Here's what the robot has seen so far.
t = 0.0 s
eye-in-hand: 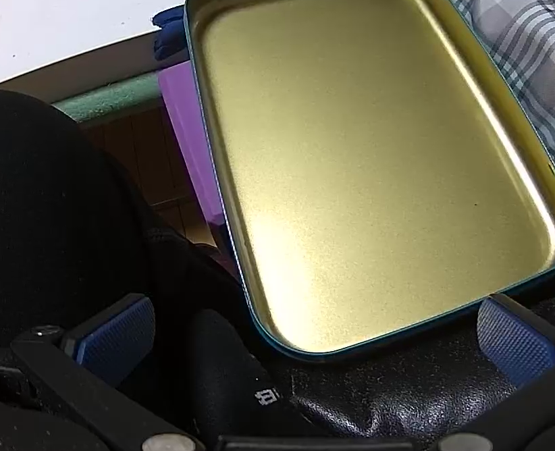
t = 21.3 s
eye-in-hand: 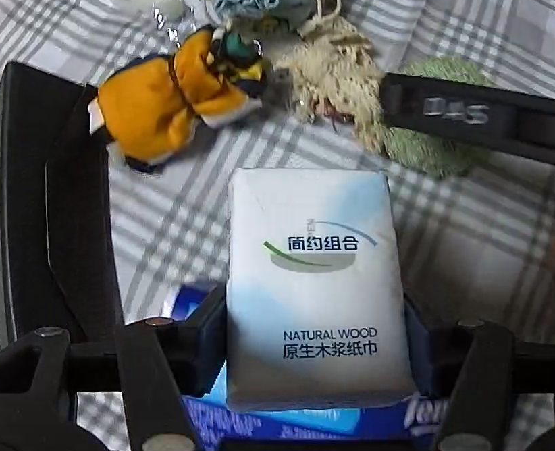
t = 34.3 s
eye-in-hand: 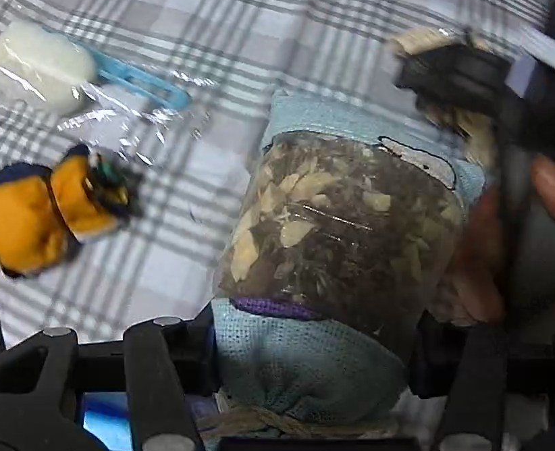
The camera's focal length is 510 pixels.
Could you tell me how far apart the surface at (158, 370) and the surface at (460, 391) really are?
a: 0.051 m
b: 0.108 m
a: 0.051 m
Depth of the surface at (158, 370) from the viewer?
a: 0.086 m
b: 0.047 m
a: 0.086 m
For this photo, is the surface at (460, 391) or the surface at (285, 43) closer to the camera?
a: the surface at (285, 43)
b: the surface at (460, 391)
b: the surface at (460, 391)
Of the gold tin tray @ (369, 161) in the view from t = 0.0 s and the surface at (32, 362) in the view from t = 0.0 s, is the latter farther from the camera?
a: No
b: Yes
a: No
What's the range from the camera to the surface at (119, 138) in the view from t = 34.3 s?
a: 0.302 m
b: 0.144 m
a: 0.302 m
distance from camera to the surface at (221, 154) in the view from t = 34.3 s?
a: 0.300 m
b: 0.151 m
a: 0.300 m
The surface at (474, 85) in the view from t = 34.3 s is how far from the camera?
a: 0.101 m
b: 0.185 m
b: 0.185 m
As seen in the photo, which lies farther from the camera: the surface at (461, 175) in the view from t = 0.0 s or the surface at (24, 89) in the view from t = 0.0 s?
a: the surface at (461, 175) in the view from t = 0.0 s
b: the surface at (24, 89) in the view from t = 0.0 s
b: the surface at (24, 89) in the view from t = 0.0 s
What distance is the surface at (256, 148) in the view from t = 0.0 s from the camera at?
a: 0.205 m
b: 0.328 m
b: 0.328 m
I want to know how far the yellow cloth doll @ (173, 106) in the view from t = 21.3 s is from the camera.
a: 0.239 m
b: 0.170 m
a: 0.239 m
